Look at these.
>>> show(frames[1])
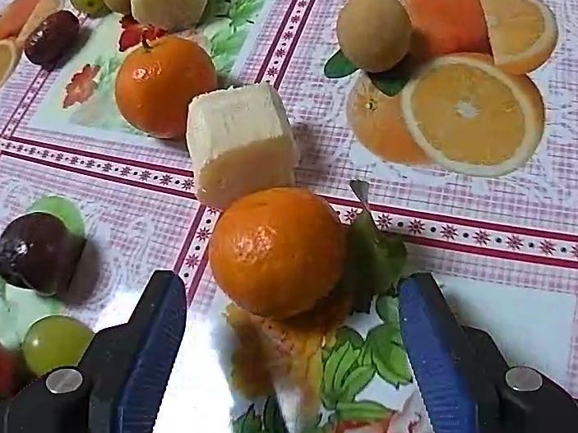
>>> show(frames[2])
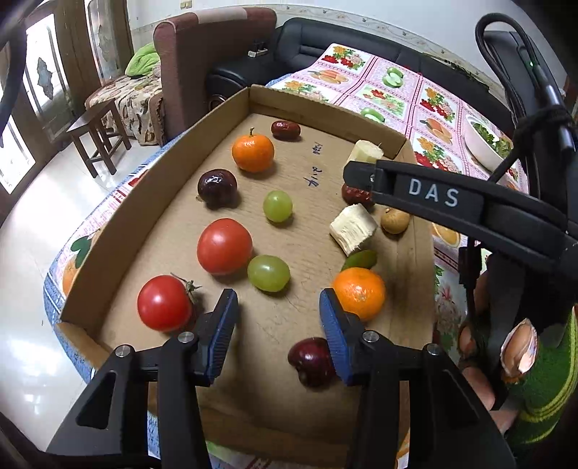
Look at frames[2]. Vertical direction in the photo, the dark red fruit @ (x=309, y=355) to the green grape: up.
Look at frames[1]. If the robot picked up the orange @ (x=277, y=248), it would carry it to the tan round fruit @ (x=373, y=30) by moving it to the right in the frame.
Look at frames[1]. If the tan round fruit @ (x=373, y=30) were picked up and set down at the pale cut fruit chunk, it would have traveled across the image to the left.
